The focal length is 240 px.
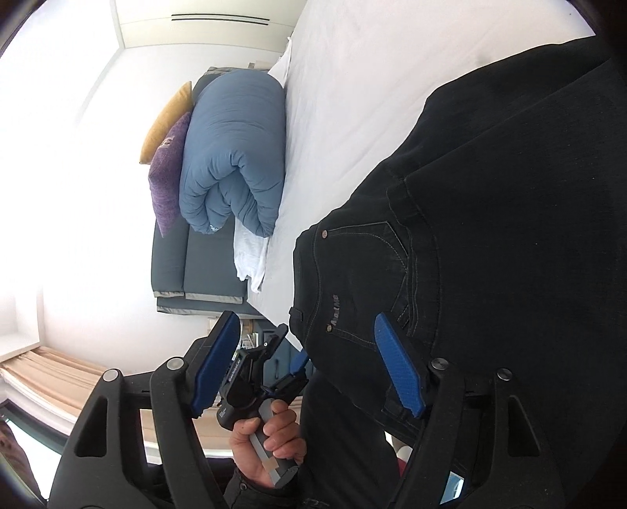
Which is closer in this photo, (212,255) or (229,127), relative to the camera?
(229,127)

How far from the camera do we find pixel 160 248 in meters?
1.652

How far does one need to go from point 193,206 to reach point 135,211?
4.055 feet

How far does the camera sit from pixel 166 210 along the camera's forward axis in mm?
961

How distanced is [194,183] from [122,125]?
190.8 cm

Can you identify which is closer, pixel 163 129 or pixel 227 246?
pixel 163 129

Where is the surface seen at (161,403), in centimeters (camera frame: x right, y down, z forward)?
(-4.5, 4.4, 5.5)

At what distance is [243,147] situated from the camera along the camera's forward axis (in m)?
0.710

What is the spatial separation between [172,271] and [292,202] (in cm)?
137.1

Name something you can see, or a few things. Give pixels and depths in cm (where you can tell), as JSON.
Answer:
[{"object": "pants", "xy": [490, 235]}, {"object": "rolled blue duvet", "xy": [235, 157], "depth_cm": 71.2}]

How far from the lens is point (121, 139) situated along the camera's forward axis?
1626mm

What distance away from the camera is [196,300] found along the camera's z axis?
1743 mm

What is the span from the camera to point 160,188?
830 millimetres

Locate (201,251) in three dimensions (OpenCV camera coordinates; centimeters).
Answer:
(-78.9, -4.9, 171.1)

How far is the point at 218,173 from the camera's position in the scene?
0.771 metres

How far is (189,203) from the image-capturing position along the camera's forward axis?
37.49 inches

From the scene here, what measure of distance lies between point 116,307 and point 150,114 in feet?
6.113
